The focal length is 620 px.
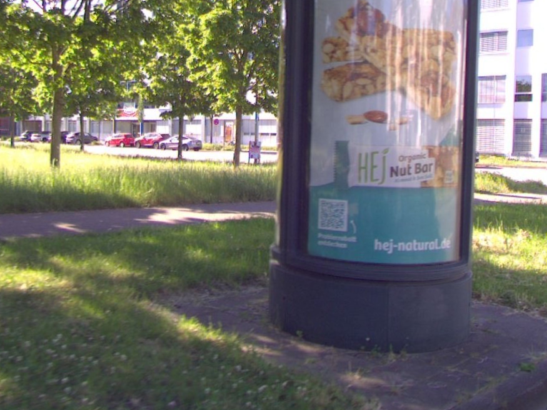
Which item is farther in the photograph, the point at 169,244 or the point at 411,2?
the point at 169,244

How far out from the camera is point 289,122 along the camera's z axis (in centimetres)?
442

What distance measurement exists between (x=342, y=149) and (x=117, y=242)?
3509 millimetres

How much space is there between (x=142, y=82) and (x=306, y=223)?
1152 inches

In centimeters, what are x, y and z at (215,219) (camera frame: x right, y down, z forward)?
(-83, 20, 888)

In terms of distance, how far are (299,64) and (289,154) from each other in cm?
61

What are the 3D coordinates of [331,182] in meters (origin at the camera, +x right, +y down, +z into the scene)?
(0.39, -0.15, 4.28)

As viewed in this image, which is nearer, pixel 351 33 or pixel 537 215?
pixel 351 33

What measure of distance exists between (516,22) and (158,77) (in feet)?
110

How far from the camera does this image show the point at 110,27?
582 inches

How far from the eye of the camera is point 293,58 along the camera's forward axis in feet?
14.4

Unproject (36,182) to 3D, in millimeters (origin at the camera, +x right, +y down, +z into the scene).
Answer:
(-4008, -356, 10244)

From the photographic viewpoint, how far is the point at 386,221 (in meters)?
4.25

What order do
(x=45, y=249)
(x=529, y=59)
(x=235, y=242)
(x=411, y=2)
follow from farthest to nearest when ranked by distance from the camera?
(x=529, y=59) → (x=235, y=242) → (x=45, y=249) → (x=411, y=2)

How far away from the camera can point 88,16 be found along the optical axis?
15684mm

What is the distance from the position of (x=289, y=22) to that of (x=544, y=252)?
4.42 metres

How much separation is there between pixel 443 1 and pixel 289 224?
1.80 m

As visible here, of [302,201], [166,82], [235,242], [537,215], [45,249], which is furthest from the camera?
[166,82]

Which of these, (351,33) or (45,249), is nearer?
(351,33)

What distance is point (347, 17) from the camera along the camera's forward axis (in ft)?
13.6

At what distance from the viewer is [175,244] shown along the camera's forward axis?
22.3 feet

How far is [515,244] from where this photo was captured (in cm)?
774

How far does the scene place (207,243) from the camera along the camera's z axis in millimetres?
6914
